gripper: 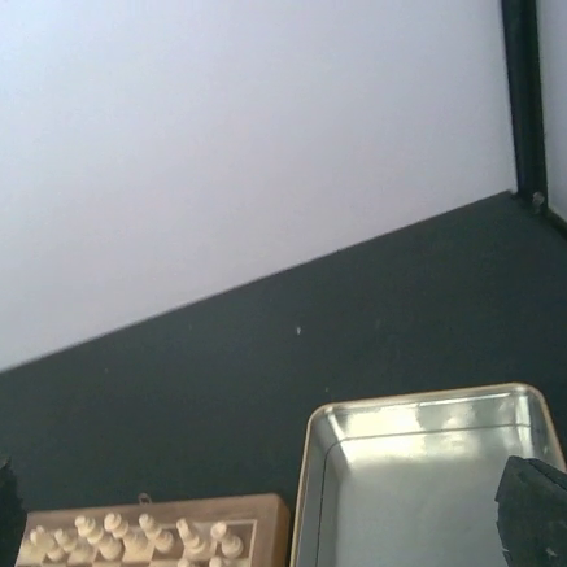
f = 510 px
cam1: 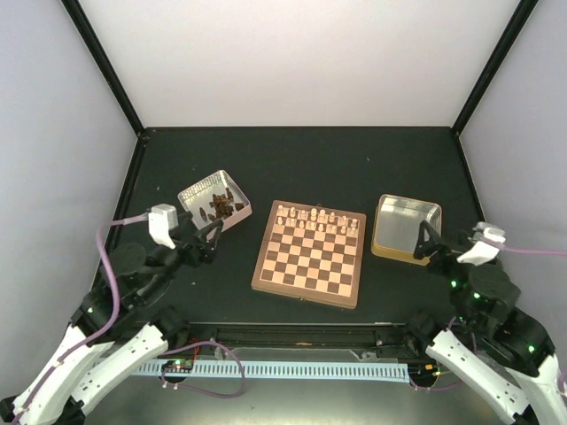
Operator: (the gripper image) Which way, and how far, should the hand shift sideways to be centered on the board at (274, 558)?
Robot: right: 1.7 centimeters
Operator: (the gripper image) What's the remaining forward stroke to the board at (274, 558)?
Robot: 19.9 centimeters
